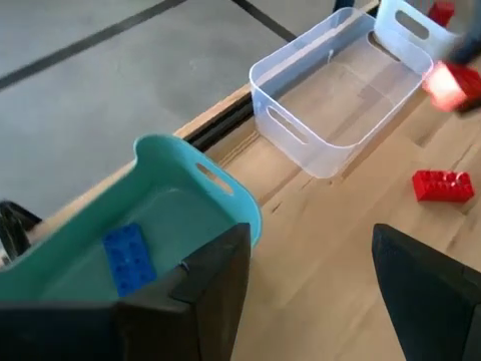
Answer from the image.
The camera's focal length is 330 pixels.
Suppose a tracker confused the two and placed the red block located at (440, 186) at the blue block located at (123, 242)'s location. In the image, is its error toward the right or left?
left

If I want to set a napkin beside the blue block located at (123, 242) on the side facing the red block located at (440, 186), which side of the blue block located at (123, 242) is that in the image, right or left?
right

